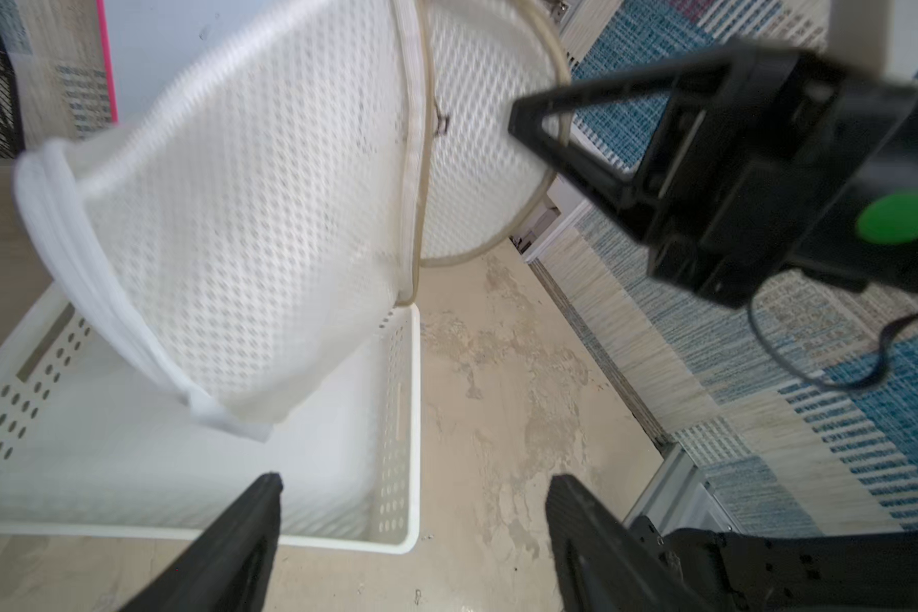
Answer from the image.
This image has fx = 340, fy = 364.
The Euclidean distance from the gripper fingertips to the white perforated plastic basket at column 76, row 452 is 14 in.
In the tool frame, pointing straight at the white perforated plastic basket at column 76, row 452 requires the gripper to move down.
